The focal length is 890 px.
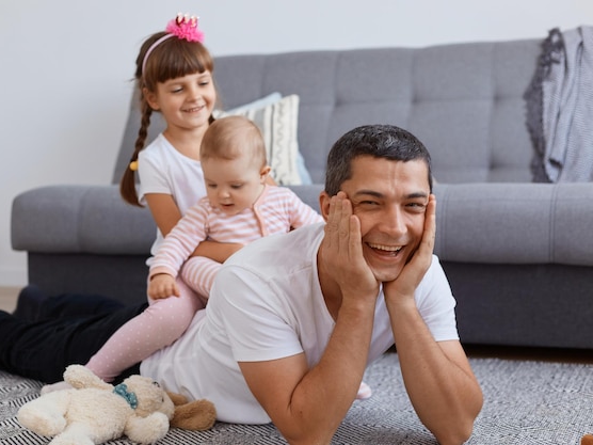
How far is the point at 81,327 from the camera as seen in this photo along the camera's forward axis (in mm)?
2135

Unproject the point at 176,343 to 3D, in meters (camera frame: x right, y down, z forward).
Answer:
(-0.26, 0.26, 1.90)

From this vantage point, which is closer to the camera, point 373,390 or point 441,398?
point 441,398

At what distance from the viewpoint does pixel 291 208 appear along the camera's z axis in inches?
82.4

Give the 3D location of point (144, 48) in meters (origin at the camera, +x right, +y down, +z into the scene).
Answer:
(-0.38, -0.43, 2.22)

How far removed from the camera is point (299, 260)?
59.1 inches

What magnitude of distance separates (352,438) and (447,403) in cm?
25

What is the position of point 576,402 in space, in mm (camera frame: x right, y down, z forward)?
(608, 391, 1943)

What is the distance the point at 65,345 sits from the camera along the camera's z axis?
209cm

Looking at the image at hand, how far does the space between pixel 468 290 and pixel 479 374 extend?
0.98 feet

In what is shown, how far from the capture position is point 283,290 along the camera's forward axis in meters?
1.48

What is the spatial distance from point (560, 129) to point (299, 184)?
0.90m

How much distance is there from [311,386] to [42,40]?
11.1ft

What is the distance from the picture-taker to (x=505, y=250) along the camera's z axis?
2409 mm

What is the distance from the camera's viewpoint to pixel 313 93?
3.44 m

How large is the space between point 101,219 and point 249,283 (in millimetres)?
1464

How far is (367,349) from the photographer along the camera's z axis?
57.1 inches

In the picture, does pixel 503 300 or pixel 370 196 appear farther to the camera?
pixel 503 300

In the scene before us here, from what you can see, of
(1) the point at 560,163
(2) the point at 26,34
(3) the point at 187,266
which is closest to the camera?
(3) the point at 187,266

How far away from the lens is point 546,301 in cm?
244

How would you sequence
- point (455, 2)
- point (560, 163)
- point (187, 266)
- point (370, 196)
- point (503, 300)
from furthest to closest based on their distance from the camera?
1. point (455, 2)
2. point (560, 163)
3. point (503, 300)
4. point (187, 266)
5. point (370, 196)

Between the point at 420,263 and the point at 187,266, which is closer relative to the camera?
the point at 420,263

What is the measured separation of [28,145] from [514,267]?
109 inches
